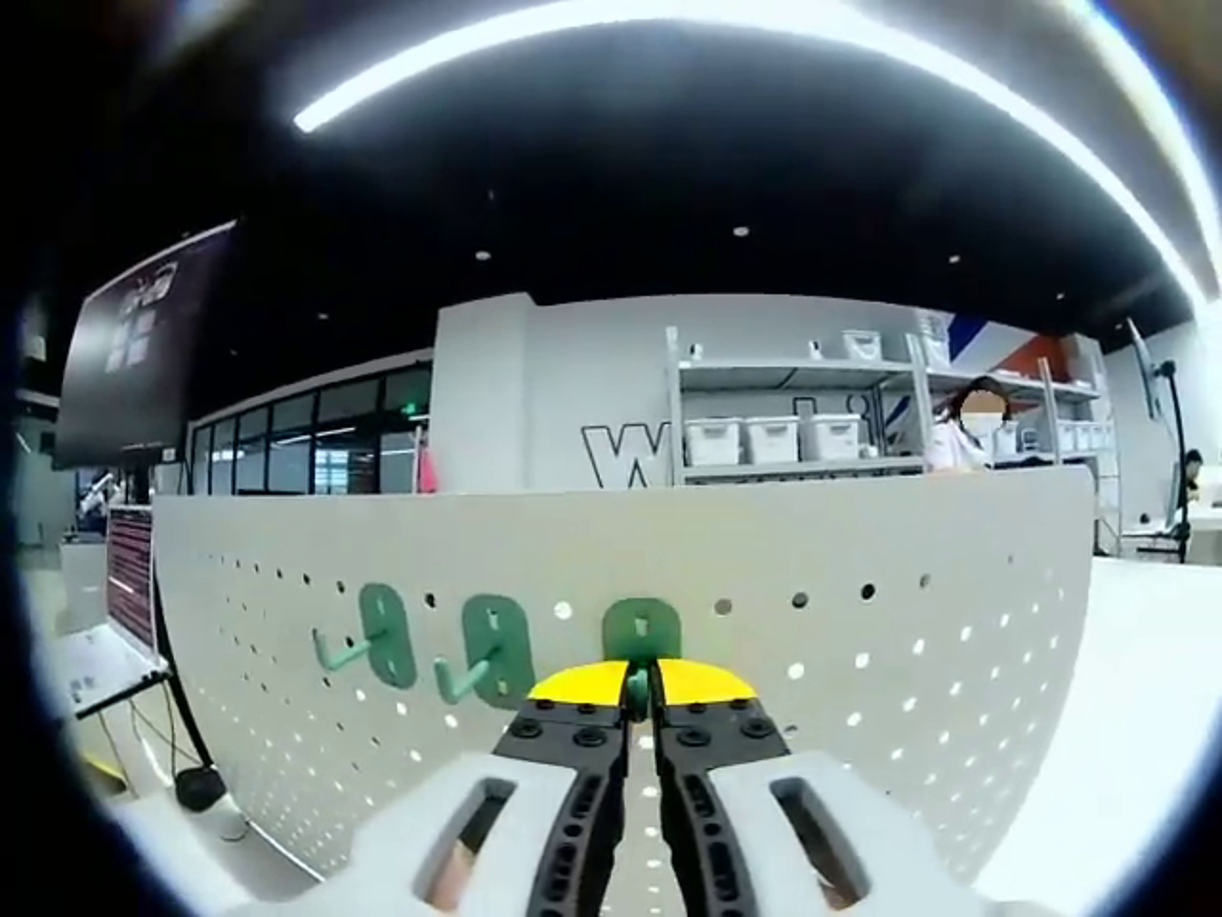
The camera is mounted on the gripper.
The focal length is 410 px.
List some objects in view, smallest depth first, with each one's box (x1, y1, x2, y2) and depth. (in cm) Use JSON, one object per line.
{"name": "white storage bin", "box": [800, 415, 861, 460], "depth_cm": 200.3}
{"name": "white storage bin", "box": [685, 418, 741, 466], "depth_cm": 200.4}
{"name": "white storage bin", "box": [745, 416, 798, 464], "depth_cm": 200.9}
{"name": "white storage bin", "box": [920, 336, 951, 371], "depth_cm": 205.6}
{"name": "white storage bin", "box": [842, 331, 882, 361], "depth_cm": 216.4}
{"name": "metal shelving unit", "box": [666, 327, 1100, 485], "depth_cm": 217.5}

